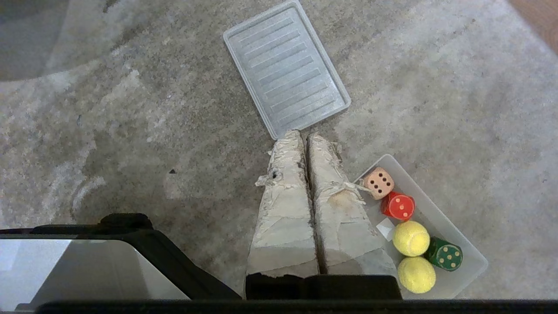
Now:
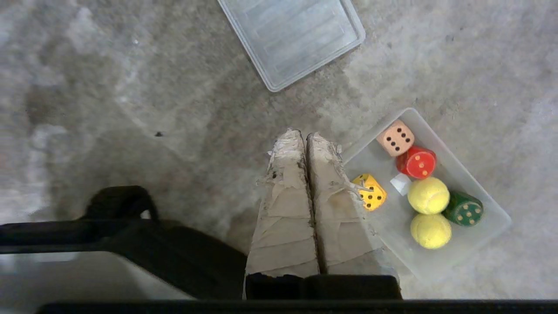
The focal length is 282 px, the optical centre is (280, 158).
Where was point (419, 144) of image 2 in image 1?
[399, 191]
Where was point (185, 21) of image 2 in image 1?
[211, 84]
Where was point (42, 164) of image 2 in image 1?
[59, 193]
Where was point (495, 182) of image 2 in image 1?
[471, 232]
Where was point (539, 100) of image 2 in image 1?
[495, 160]
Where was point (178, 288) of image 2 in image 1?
[178, 285]
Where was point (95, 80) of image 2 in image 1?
[128, 123]
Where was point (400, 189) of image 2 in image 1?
[385, 235]
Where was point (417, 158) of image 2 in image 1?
[398, 200]
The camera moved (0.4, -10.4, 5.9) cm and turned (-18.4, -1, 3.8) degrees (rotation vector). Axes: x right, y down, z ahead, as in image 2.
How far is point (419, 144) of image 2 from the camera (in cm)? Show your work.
In image 1: (399, 191)
Lens distortion: small
With the camera's turn undone = (399, 191) rotated by (18.4, 1, -3.8) degrees = (406, 91)
Disparity in y = 91 - 144 = -53 px
Pixels from centre = 91 - 158 = -67 px
Depth = (focal length * move down - pixels from centre * move ahead) / disparity = (282 * (-10.4) - (-67) * 5.9) / (-53) = (-2932.8 - (-395.3)) / (-53) = -2537.5 / (-53) = 47.9 cm
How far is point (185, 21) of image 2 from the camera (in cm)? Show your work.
In image 1: (211, 84)
Lens distortion: small
With the camera's turn undone = (211, 84) rotated by (18.4, 1, -3.8) degrees = (198, -19)
Disparity in y = -19 - 21 = -40 px
Pixels from centre = -19 - 158 = -177 px
Depth = (focal length * move down - pixels from centre * move ahead) / disparity = (282 * (-10.4) - (-177) * 5.9) / (-40) = (-2932.8 - (-1044.3)) / (-40) = -1888.5 / (-40) = 47.2 cm
